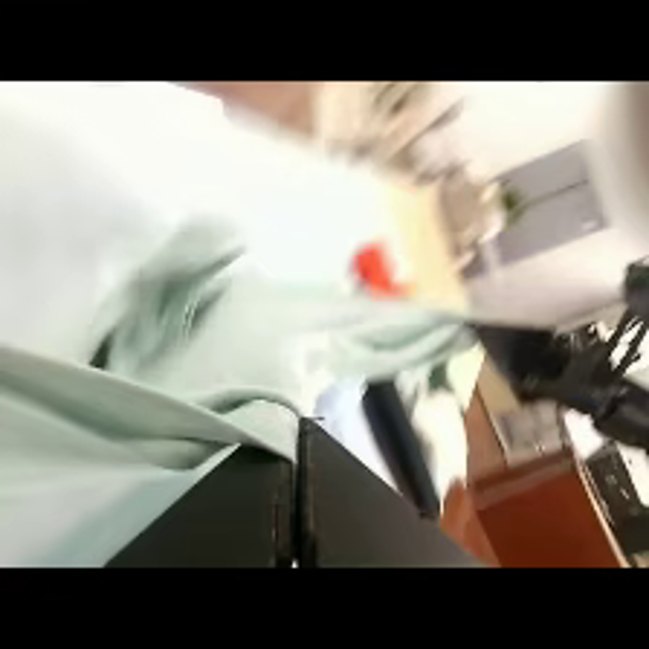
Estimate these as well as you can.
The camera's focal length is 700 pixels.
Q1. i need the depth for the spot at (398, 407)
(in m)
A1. 1.353 m

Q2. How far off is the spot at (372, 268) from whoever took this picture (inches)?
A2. 65.6 in

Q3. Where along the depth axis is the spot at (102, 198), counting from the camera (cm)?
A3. 75.2 cm

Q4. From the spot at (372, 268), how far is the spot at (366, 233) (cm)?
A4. 17.9 cm

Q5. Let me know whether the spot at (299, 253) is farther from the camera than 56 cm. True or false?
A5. true

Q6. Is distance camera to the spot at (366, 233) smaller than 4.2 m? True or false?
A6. true

